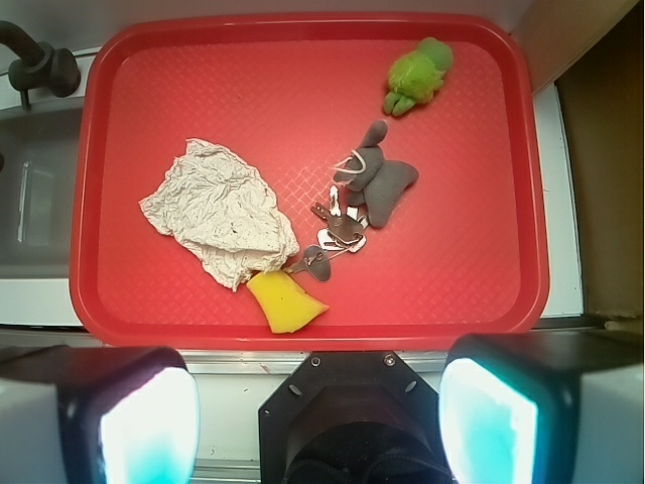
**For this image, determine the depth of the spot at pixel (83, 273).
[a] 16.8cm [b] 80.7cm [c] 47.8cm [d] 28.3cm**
d

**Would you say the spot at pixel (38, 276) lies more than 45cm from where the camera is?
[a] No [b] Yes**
a

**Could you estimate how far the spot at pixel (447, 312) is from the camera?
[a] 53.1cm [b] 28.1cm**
b

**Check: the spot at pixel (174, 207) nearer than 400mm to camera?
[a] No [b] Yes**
b

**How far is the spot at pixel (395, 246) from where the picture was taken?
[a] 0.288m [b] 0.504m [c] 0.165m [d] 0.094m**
a

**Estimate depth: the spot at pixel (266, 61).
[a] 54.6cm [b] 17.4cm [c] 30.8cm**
c

